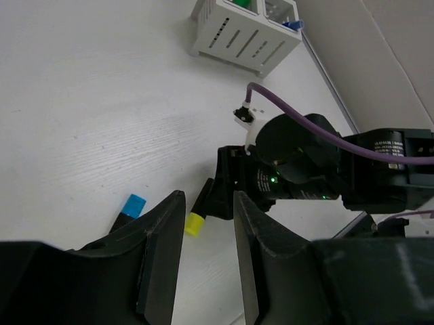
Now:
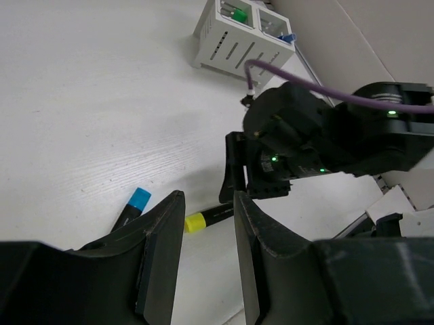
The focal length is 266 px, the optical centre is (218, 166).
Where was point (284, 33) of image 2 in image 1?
[290, 19]
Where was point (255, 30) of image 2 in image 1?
[259, 16]
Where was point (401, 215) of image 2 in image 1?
[407, 221]
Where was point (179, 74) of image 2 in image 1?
[175, 63]
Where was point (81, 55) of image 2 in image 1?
[66, 43]
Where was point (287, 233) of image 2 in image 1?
on the gripper
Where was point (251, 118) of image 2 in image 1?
moved
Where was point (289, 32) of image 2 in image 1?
[296, 18]
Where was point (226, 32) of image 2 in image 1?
[227, 19]
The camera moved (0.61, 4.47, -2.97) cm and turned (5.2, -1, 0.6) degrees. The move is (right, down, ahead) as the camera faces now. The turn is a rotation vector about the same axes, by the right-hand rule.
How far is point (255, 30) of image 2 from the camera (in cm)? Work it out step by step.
In image 1: (259, 16)
Lens distortion: small
Corrected for the turn = (259, 16) rotated by (-5.2, 1, -0.6) degrees = (260, 46)
Shift in y = 46 - 30 = 16 px
Pixels from centre = 46 - 166 = -120 px
Depth = (focal length × move down - pixels from centre × move ahead) / shift = (266 × 4.47 - (-120) × (-2.97)) / 16 = (1189.02 - 356.4) / 16 = 832.62 / 16 = 52.0 cm
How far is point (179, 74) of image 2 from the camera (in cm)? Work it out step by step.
In image 1: (175, 63)
Lens distortion: small
Corrected for the turn = (175, 63) rotated by (-5.2, 1, -0.6) degrees = (180, 91)
Shift in y = 91 - 74 = 17 px
Pixels from centre = 91 - 166 = -75 px
Depth = (focal length × move down - pixels from centre × move ahead) / shift = (266 × 4.47 - (-75) × (-2.97)) / 17 = (1189.02 - 222.75) / 17 = 966.27 / 17 = 56.8 cm
